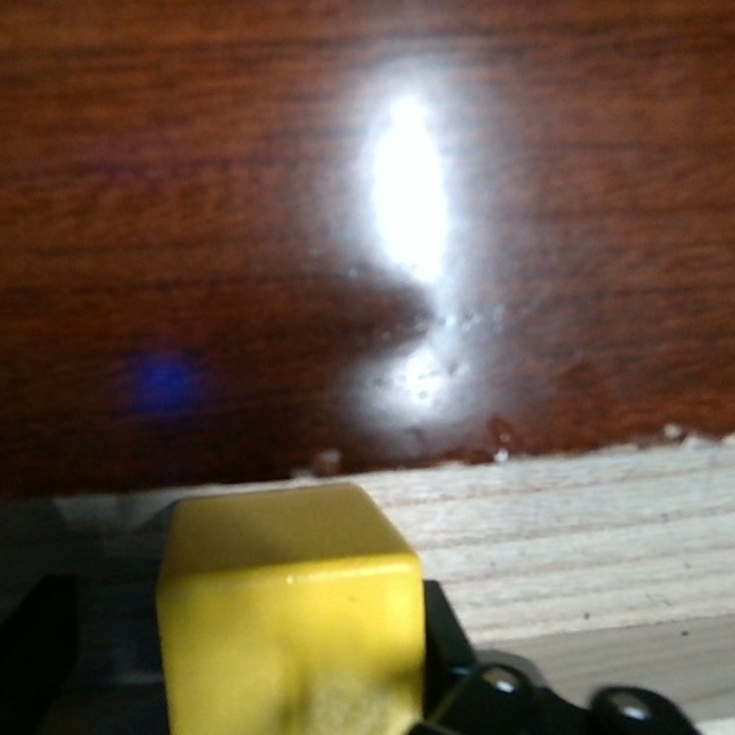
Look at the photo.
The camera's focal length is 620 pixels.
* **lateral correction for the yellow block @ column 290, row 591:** Right
